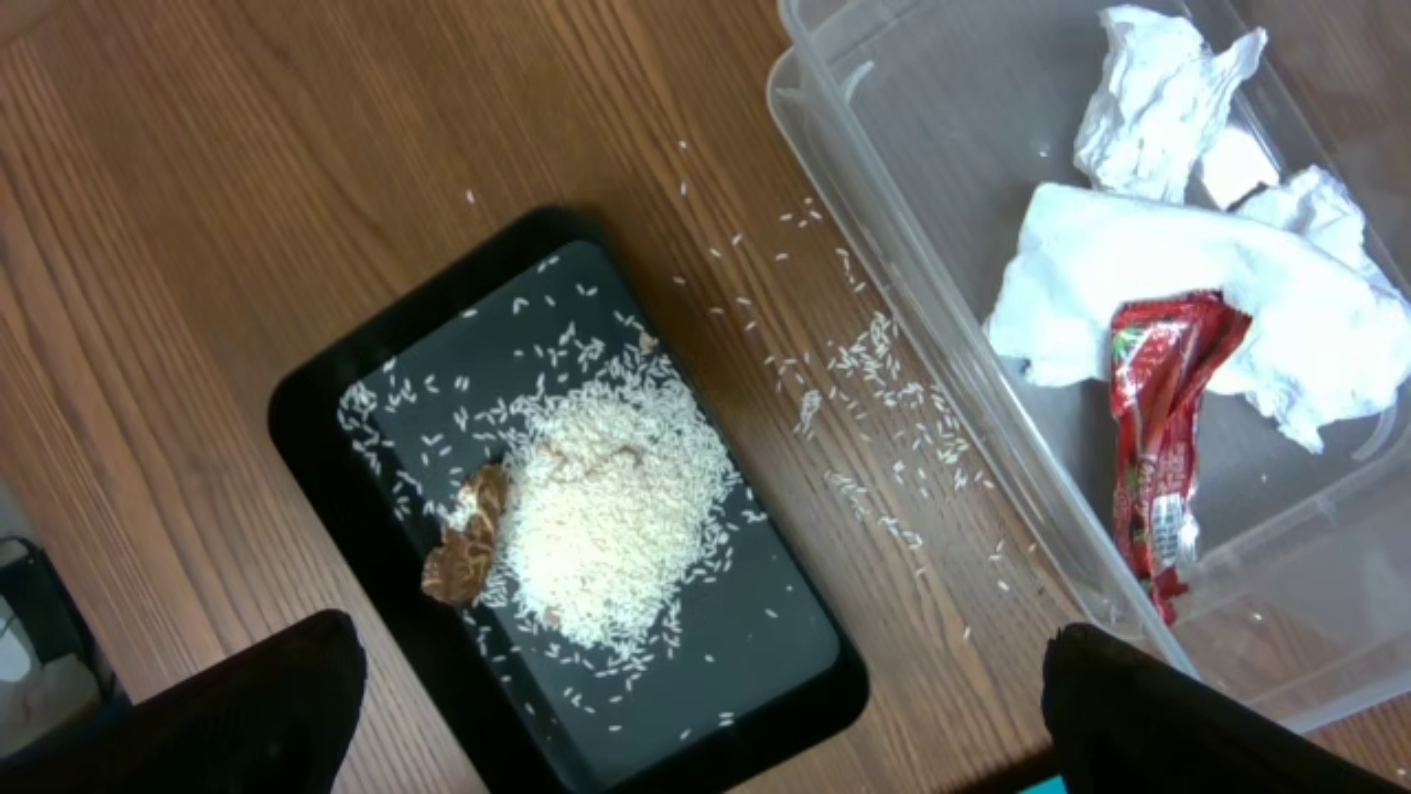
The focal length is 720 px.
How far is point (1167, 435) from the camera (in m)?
0.296
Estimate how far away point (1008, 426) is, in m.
0.336
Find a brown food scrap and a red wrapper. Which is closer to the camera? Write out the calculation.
Brown food scrap: pixel (464, 559), depth ≈ 34.8 cm
Red wrapper: pixel (1178, 334), depth ≈ 29.5 cm
Comparison: 29.5 < 34.8
Closer to the camera: red wrapper
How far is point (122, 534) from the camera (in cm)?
39.1
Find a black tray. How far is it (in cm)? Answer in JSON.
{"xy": [781, 676], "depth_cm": 36.0}
